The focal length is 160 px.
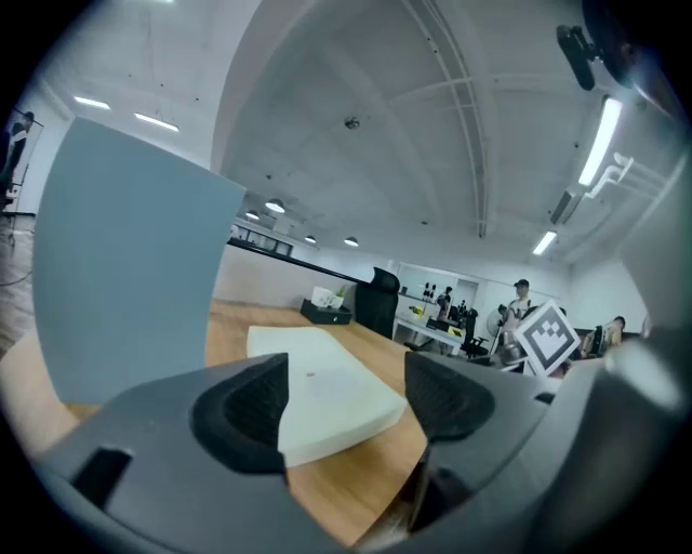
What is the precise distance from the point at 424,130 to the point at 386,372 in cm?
315.2

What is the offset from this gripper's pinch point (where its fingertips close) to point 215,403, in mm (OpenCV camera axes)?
(-49, -13, -75)

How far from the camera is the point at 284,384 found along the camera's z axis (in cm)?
7.6

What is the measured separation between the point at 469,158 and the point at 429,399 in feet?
10.71

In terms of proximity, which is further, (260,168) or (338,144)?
(260,168)

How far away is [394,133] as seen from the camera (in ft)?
7.14

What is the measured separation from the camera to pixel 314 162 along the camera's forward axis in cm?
336.8

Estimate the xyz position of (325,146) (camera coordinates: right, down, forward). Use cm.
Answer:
(-43.0, -263.1, 282.2)

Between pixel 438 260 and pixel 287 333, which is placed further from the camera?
pixel 438 260

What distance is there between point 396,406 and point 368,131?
3.41m

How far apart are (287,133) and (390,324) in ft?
12.61

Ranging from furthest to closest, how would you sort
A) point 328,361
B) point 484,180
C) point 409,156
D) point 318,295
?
point 409,156 > point 484,180 > point 318,295 > point 328,361

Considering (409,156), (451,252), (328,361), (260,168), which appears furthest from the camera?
(451,252)

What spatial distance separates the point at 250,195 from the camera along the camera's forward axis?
15.798 feet

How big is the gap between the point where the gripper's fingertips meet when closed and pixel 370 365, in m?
0.45

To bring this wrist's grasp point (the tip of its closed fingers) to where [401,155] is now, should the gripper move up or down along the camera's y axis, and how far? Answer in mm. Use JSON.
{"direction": "up", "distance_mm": 2315}

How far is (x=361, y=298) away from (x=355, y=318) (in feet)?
0.50

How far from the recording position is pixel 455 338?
138.5cm

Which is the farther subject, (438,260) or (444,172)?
(438,260)

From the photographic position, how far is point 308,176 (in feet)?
12.79

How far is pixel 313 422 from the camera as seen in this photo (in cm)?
15.9

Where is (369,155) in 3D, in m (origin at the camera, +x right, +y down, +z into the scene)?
(0.446, -2.402, 2.827)

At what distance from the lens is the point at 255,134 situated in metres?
2.59

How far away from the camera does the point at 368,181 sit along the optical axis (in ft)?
11.90

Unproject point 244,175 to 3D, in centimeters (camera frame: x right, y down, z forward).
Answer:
(-315.5, -306.7, 410.0)

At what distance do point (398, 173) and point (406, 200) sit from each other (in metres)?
0.98

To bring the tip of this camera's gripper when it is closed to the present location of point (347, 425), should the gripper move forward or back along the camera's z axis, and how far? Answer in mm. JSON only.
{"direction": "forward", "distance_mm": 58}
